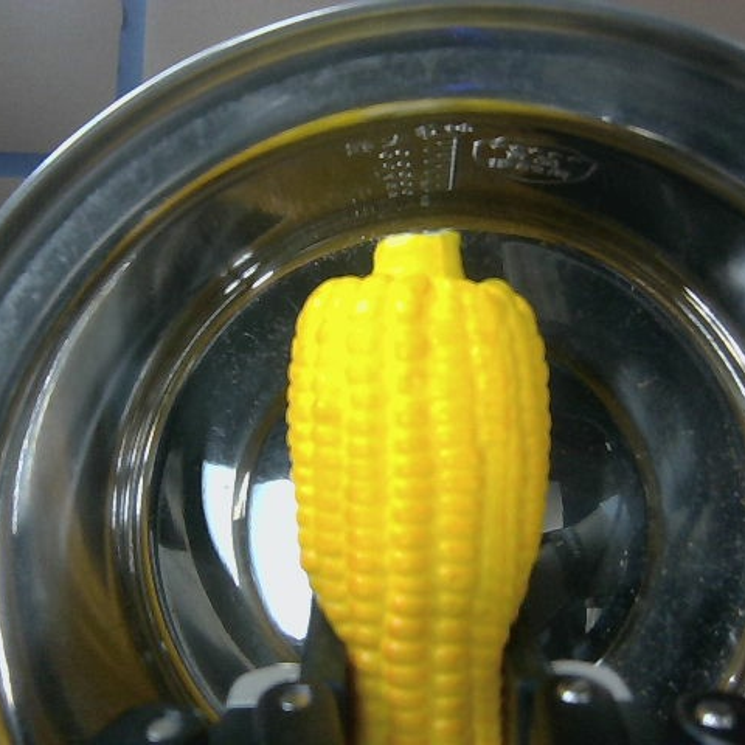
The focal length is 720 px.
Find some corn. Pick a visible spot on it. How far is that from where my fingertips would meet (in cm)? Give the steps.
Where the fingertips would meet: at (413, 634), depth: about 16.0 cm
Corn: at (421, 410), depth: about 13.3 cm
Ahead = object depth - fingertip depth = 13.3 - 16.0 = -2.7 cm
Right of the fingertips: about -0.1 cm
Down from the fingertips: about -5.1 cm
Straight-line distance = sqrt(ahead^2 + right^2 + down^2) = sqrt((-2.7)^2 + (-0.1)^2 + (-5.1)^2) = 5.8 cm
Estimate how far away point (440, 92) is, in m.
0.158
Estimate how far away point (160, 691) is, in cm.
21.1
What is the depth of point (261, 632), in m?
0.232
